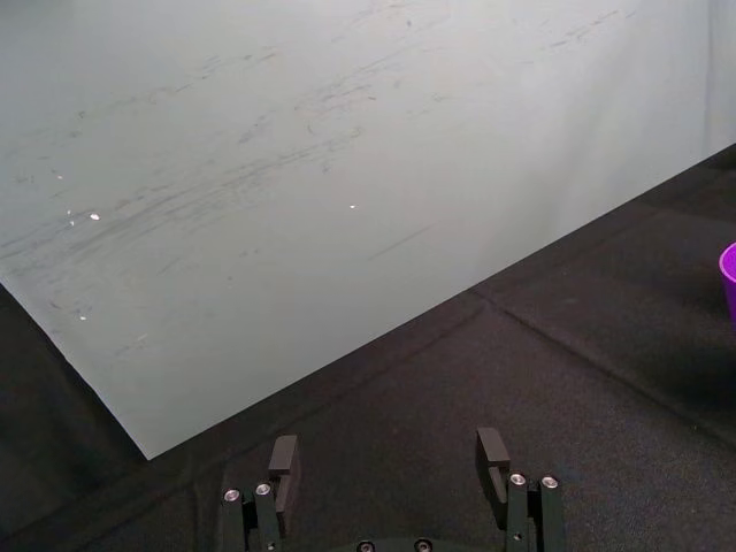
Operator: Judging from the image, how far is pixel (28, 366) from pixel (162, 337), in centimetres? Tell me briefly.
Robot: Straight-line distance, pixel (28, 366) to pixel (162, 337): 17 cm.
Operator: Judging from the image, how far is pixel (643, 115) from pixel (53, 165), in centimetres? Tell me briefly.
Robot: Straight-line distance, pixel (643, 115) to pixel (53, 165): 89 cm.
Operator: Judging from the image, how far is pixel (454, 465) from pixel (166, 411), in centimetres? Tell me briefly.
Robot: Straight-line distance, pixel (454, 465) to pixel (166, 411): 51 cm.
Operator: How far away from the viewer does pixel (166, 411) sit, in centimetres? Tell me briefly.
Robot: Seen from the camera, pixel (166, 411) lies at a depth of 70 cm.
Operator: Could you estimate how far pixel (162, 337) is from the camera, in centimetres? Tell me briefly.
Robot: From where the picture was taken, pixel (162, 337) is about 68 cm away.
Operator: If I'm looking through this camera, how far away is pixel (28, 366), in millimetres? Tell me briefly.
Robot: Pixel (28, 366) has a depth from the camera of 614 mm.
